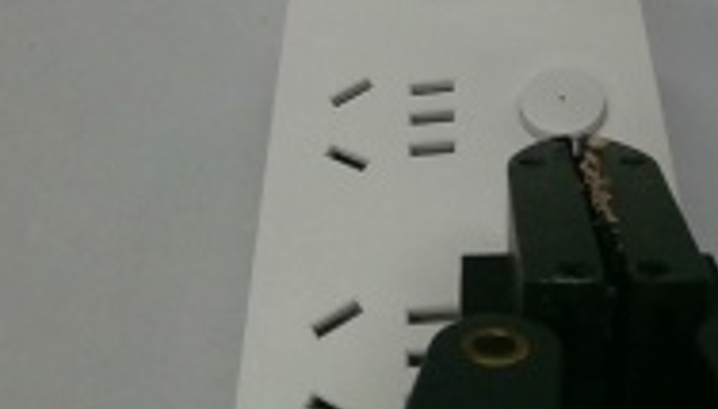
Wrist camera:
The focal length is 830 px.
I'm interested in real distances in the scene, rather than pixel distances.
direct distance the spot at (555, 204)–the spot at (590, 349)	1.7 centimetres
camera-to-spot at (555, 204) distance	8.5 centimetres
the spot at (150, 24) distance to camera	20.9 centimetres
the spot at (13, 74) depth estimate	21.0 centimetres
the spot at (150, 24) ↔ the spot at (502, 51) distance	10.0 centimetres
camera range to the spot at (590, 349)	7.4 centimetres
